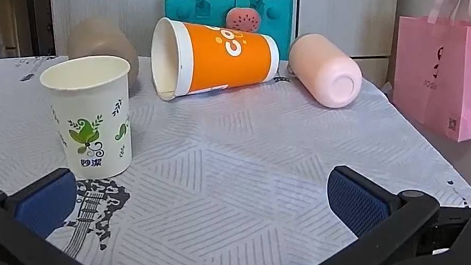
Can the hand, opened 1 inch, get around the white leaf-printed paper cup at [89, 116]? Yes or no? no
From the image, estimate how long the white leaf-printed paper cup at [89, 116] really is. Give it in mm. 97 millimetres
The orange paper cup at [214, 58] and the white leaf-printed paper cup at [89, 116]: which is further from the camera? the orange paper cup
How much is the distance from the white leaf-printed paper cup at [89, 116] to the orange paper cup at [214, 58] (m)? 0.187 metres
